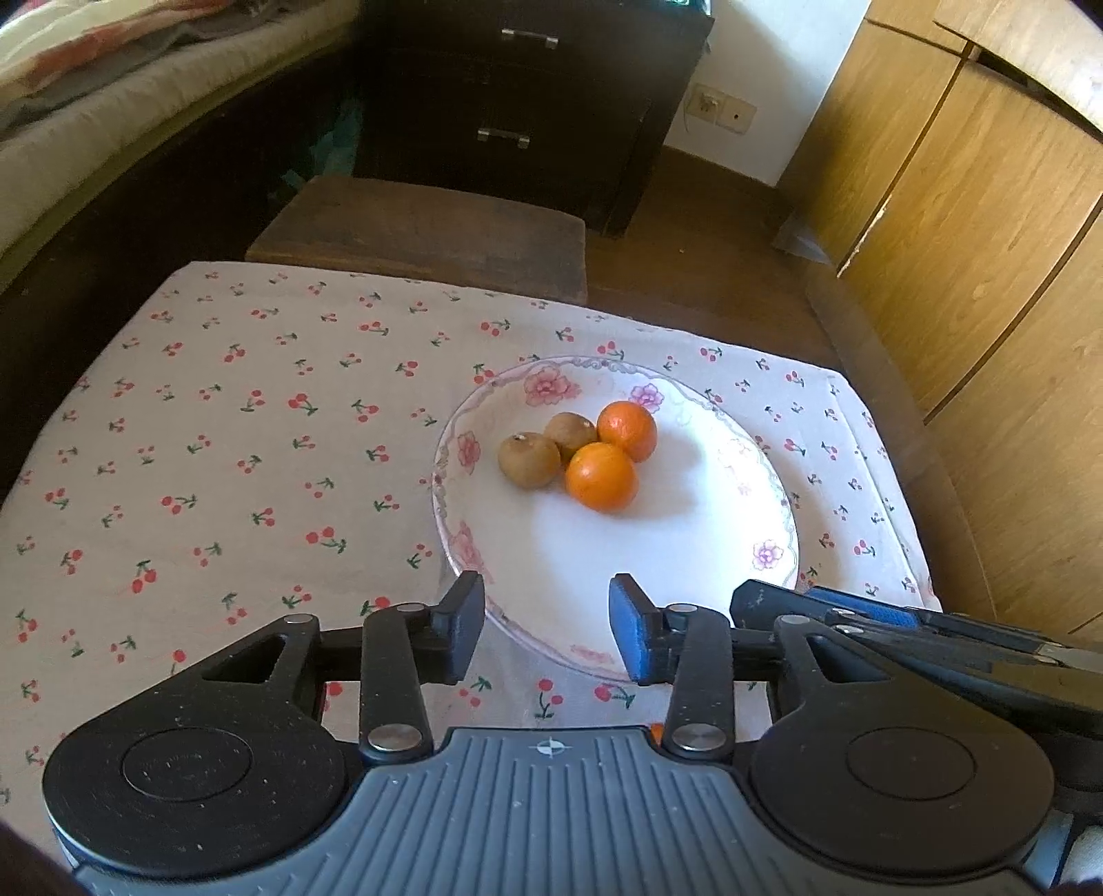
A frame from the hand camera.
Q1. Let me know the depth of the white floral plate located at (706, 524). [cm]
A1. 27.3 centimeters.

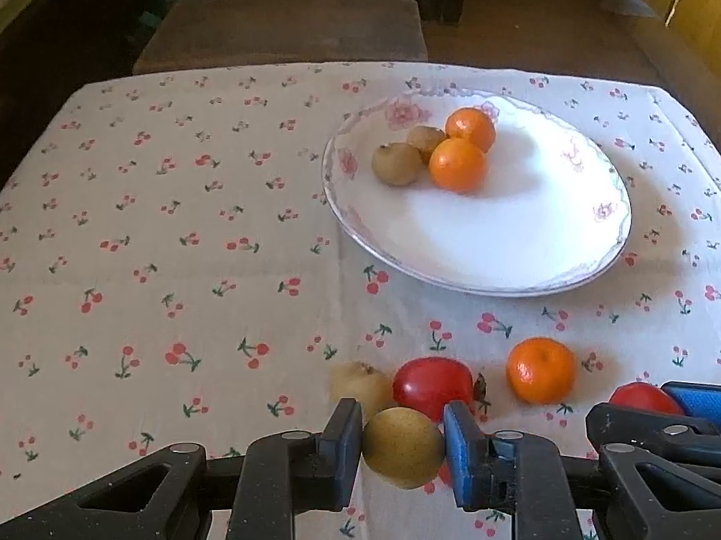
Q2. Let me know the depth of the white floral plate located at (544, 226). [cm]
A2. 30.8 centimeters.

